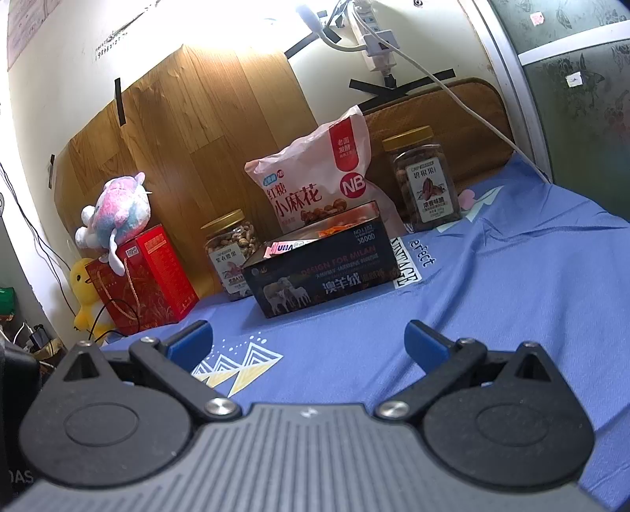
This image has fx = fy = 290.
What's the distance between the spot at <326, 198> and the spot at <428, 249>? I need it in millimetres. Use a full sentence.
Measured point to point, the spot at <326, 198> and the spot at <428, 249> are 194 mm apart.
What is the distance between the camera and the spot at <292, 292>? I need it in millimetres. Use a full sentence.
The spot at <292, 292> sits 403 mm from the camera.
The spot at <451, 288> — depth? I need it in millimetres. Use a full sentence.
The camera is separated from the spot at <451, 288> by 275 mm.
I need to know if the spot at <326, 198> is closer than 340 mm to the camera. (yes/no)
no
